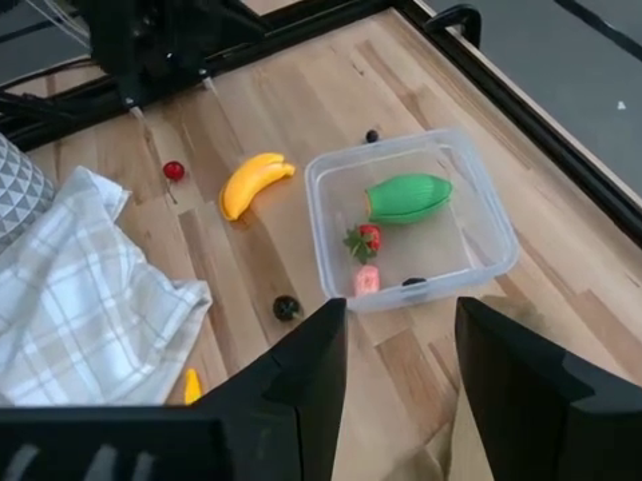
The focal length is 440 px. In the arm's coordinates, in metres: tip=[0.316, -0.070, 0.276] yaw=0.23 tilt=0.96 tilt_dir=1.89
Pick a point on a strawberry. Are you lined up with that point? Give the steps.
Strawberry: at (361, 241)
Where the gripper would land if lowered vertically: (422, 462)
Error right in the image ≈ -0.046 m
Error up in the image ≈ 0.191 m
Image right, in the arm's axes = (cos(yaw), sin(yaw)) = (cos(0.23), sin(0.23)) = (0.974, 0.228)
Image up, in the arm's axes = (-sin(yaw), cos(yaw)) = (-0.228, 0.974)
Move = error right * image right + error up * image up = -0.046 * (0.974, 0.228) + 0.191 * (-0.228, 0.974) = (-0.088, 0.176) m
New position = tip + move = (0.316, -0.070) + (-0.088, 0.176) = (0.228, 0.106) m
Length of the move = sqrt((-0.088)^2 + 0.176^2) = 0.197 m
Lined up (within 0.02 m)? 0.197 >= 0.02, so no
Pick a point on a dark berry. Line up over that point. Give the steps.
Dark berry: at (286, 306)
Where the gripper would land if lowered vertically: (422, 462)
Error right in the image ≈ -0.118 m
Error up in the image ≈ 0.130 m
Image right, in the arm's axes = (cos(yaw), sin(yaw)) = (cos(0.23), sin(0.23)) = (0.974, 0.228)
Image up, in the arm's axes = (-sin(yaw), cos(yaw)) = (-0.228, 0.974)
Move = error right * image right + error up * image up = -0.118 * (0.974, 0.228) + 0.130 * (-0.228, 0.974) = (-0.145, 0.100) m
New position = tip + move = (0.316, -0.070) + (-0.145, 0.100) = (0.171, 0.030) m
Length of the move = sqrt((-0.145)^2 + 0.100^2) = 0.176 m
Already lined up (within 0.02 m)? 0.176 >= 0.02, so no
